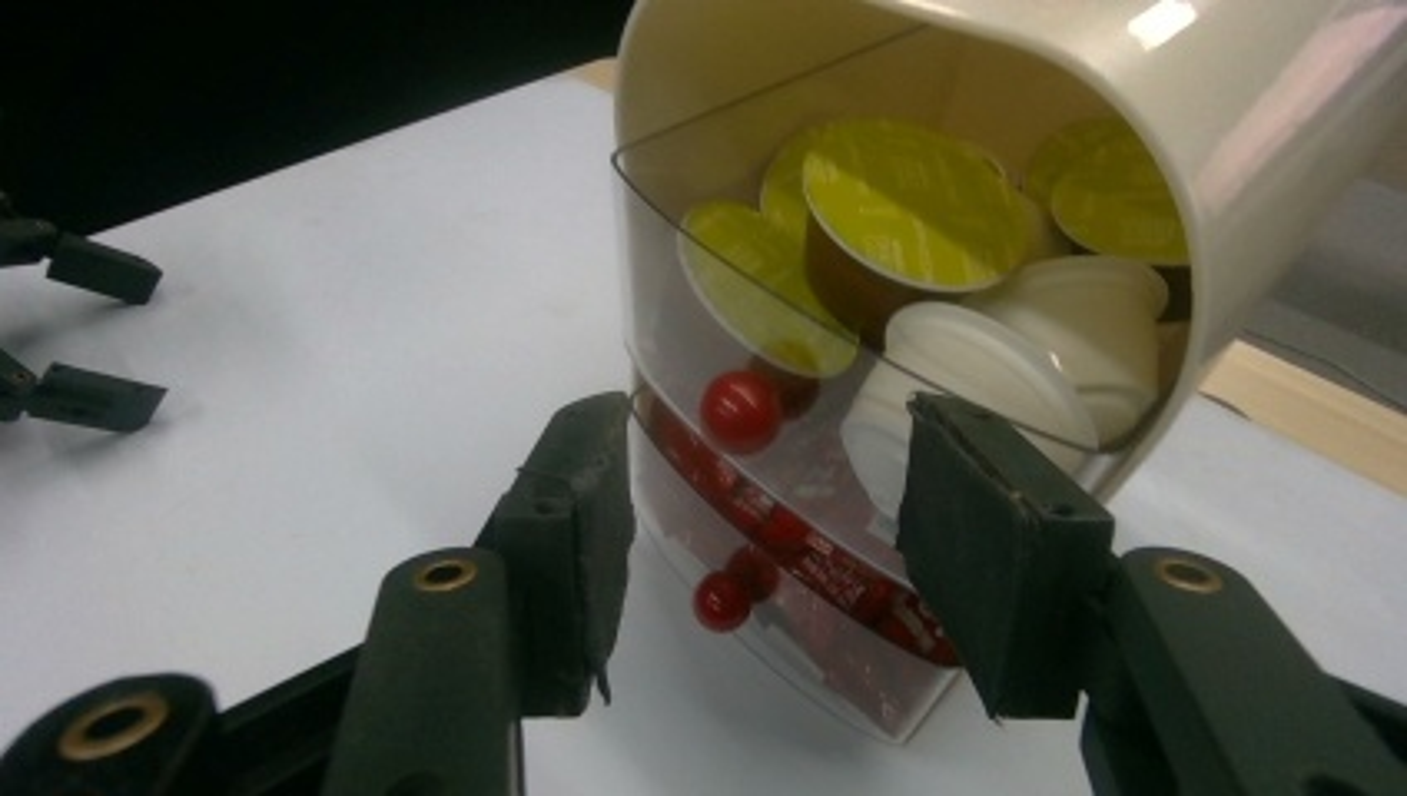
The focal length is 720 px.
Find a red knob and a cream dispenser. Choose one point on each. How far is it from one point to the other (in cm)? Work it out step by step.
Red knob: pixel (741, 409), depth ≈ 14.5 cm
Cream dispenser: pixel (1262, 101), depth ≈ 10.5 cm
Offset in the image plane ≈ 8.7 cm
Depth offset = 14.5 - 10.5 = 4.0 cm
Distance = √(offset in the image plane² + depth offset²) = √(8.7² + 4.0²) = 9.6 cm
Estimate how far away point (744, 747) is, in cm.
23.3
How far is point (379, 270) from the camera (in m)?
0.393
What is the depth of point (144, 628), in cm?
25.1
